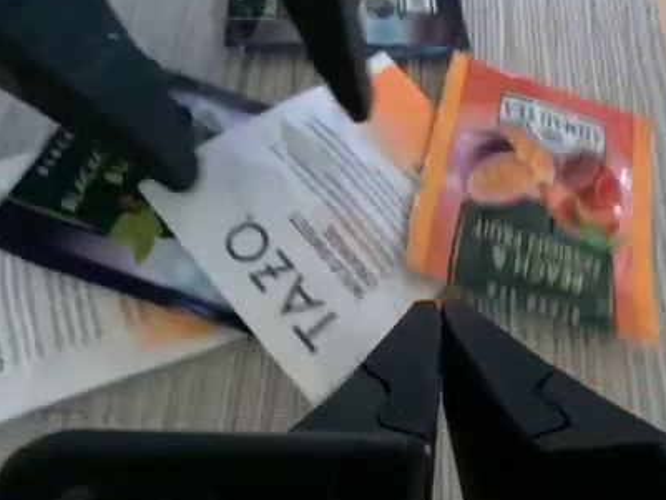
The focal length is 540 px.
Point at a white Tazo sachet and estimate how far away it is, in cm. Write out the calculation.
Location: (288, 223)
Opposite edges: (226, 297), (427, 136)
Size in the image = sqrt((427 - 226)^2 + (297 - 136)^2) = 258 px
Real size ≈ 6.8 cm
Distance from the camera = focal length * real size / size in the image = 540 * 6.8 / 258 = 14.2 cm
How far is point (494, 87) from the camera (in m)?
0.158
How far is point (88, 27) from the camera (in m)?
0.111
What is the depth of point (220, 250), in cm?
12.7
